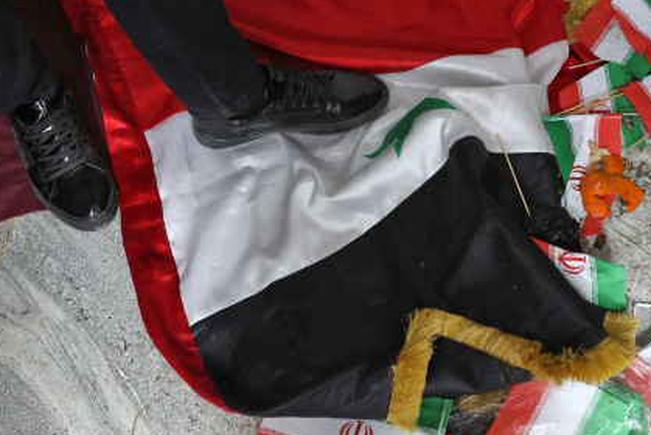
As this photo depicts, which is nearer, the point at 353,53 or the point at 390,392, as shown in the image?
the point at 390,392

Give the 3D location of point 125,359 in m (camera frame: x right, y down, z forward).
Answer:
(-0.29, 0.20, 1.05)

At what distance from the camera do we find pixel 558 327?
931 millimetres

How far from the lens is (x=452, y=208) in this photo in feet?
3.32

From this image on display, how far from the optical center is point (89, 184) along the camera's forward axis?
43.6 inches

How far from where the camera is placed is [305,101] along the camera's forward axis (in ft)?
3.45

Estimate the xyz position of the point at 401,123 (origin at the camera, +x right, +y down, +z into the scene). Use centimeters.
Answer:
(12, -15, 108)

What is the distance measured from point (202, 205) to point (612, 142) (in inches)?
26.6

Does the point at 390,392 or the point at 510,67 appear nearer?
the point at 390,392

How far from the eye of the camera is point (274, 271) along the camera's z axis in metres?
1.01

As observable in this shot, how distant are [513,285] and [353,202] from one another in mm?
264

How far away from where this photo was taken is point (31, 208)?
116cm

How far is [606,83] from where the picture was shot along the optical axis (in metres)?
1.17

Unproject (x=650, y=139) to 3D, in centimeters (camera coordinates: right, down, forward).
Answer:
(56, -13, 114)

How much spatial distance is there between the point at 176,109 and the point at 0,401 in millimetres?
499

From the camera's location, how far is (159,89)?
1176 millimetres

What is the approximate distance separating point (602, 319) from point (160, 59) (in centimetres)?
68

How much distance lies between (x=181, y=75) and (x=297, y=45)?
0.35 m

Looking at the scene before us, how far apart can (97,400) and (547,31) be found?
943mm

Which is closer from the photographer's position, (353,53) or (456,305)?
(456,305)

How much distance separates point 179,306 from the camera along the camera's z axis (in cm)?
104
